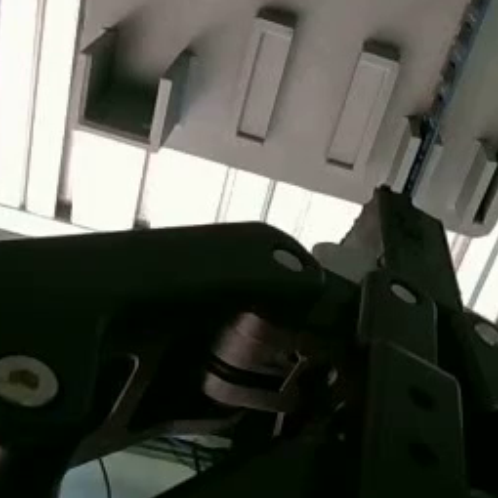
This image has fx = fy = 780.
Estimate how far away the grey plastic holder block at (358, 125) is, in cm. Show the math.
Actual size ≈ 5.7 cm
Opposite edges: (344, 168), (384, 48)
Size in the image = √((384 - 344)² + (168 - 48)²) = 126 px
Distance = focal length · actual size / size in the image = 780 · 5.7 / 126 = 35.3 cm
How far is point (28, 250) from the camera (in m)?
0.09
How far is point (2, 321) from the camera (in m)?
0.08
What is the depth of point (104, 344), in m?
0.09
